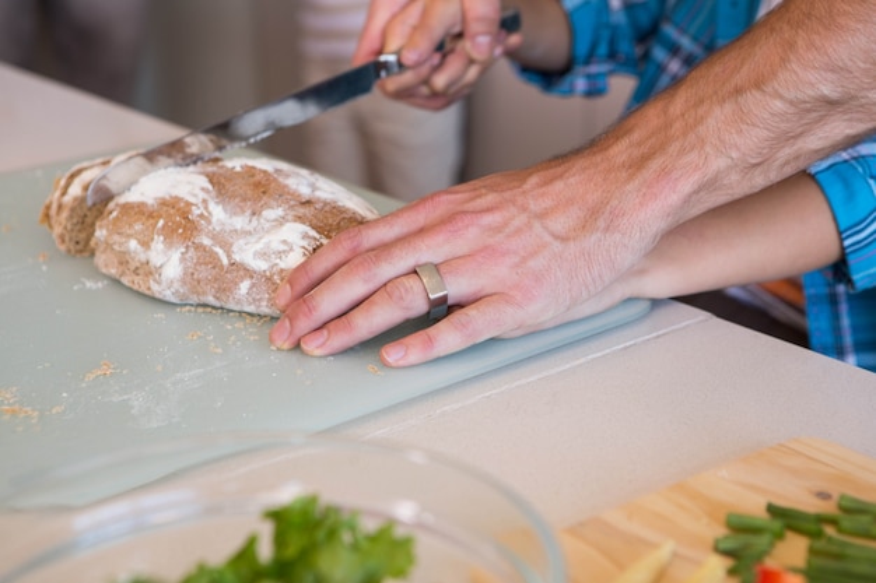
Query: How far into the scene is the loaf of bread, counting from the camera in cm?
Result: The distance between the lens and the loaf of bread is 91.9cm.
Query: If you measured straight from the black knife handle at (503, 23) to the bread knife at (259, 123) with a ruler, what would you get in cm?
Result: As the crow flies, the black knife handle at (503, 23) to the bread knife at (259, 123) is 25.1cm.
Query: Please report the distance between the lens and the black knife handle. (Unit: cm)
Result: Measured from the camera, the black knife handle is 118.8cm away.
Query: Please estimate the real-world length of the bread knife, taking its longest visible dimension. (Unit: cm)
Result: The longest visible dimension of the bread knife is 27.9cm.
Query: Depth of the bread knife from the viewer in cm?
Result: Looking through the camera, the bread knife is about 101.0cm away.
